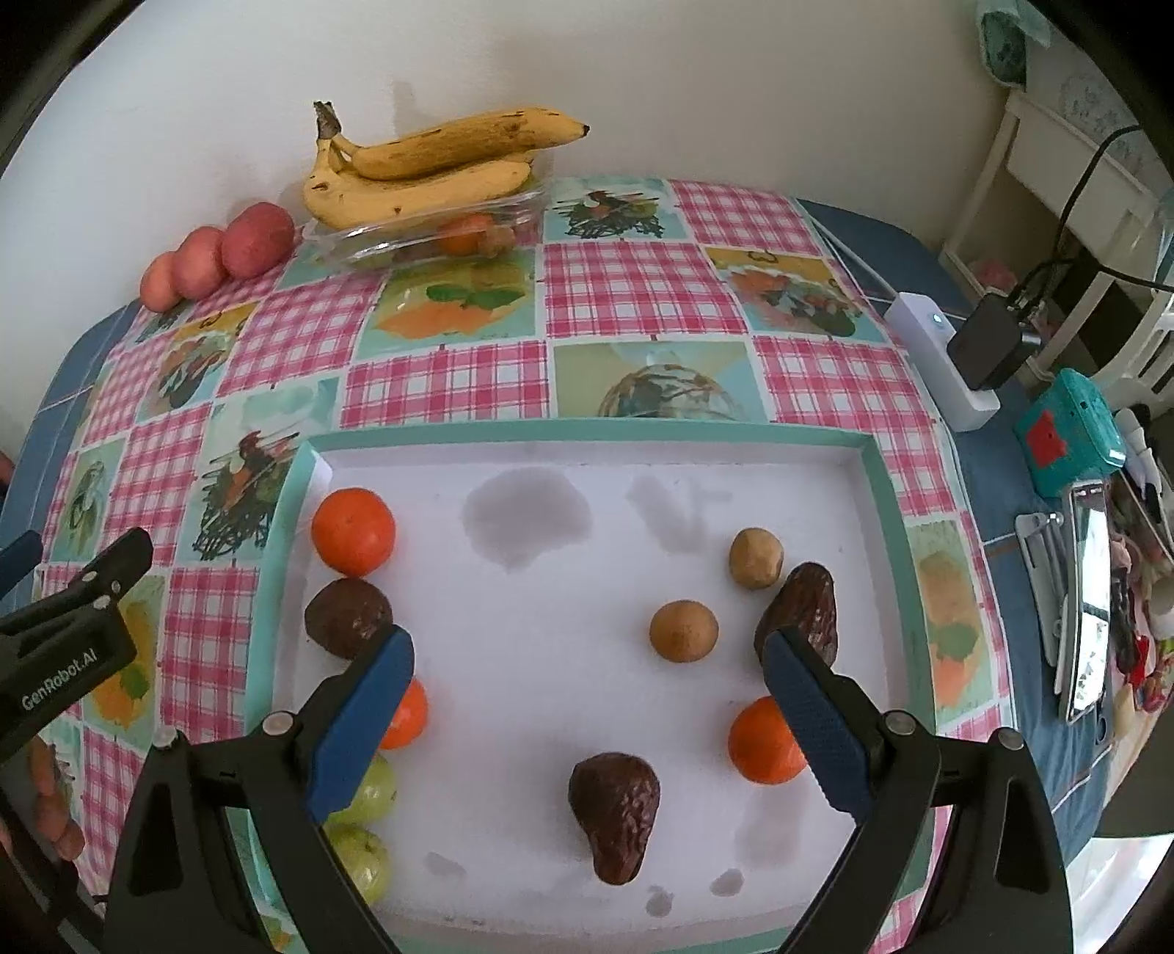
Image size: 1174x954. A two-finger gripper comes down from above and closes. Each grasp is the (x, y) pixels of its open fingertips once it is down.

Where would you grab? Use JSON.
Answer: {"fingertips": [[545, 820], [681, 809]]}

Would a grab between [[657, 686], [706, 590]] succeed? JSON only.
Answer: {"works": true}

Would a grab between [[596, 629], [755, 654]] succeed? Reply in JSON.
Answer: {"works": true}

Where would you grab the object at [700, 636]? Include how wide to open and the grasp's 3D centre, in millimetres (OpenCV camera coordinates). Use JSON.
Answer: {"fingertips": [[647, 587], [711, 681]], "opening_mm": 49, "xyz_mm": [39, 54, 178]}

